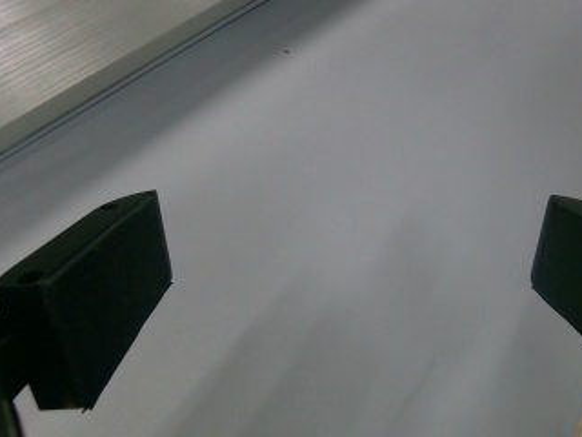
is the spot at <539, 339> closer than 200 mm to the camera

yes

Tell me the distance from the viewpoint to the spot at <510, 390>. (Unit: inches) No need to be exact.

5 in

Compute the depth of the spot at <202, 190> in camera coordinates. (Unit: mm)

173 mm

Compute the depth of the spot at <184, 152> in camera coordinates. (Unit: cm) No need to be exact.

19 cm

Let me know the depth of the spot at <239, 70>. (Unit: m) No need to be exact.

0.21 m

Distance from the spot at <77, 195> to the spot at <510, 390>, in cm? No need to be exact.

18 cm

